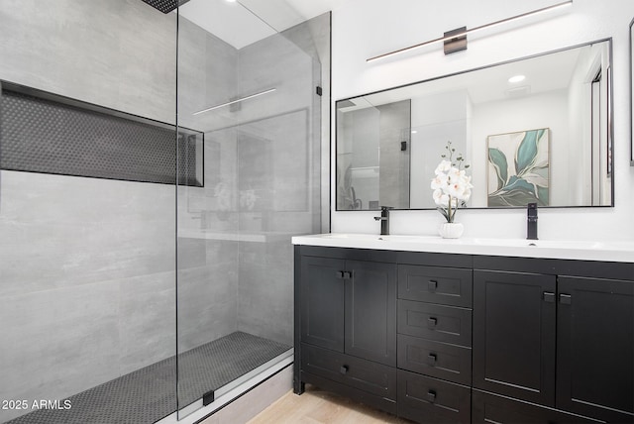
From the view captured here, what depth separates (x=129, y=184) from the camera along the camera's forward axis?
204 centimetres

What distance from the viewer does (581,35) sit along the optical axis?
165 centimetres

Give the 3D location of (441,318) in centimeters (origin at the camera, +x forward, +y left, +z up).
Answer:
(152, -60, -52)

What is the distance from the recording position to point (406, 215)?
7.01ft

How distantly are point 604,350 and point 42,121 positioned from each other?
2.82 m

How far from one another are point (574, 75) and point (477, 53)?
1.70 feet

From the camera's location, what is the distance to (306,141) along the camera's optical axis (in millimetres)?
2383

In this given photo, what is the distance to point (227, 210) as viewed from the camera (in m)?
1.70

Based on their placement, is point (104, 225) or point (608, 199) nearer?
point (608, 199)

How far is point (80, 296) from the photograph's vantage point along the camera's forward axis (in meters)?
1.83

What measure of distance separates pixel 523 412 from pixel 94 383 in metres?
2.27

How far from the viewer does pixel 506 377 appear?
1382 mm

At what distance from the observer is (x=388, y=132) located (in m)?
2.21

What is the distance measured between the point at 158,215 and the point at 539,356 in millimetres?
2297

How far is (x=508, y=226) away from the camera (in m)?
1.80

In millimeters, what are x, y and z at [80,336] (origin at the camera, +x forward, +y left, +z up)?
(1825, 1372, -722)

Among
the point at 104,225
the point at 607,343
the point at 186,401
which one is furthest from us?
the point at 104,225

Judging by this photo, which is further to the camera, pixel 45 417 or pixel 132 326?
pixel 132 326

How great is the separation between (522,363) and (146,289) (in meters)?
2.18

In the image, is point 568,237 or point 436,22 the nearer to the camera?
point 568,237

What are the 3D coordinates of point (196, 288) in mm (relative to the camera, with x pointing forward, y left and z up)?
(1549, 593, -378)

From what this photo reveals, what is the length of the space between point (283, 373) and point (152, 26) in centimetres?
246

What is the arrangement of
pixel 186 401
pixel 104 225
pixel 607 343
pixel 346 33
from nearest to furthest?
pixel 607 343 → pixel 186 401 → pixel 104 225 → pixel 346 33
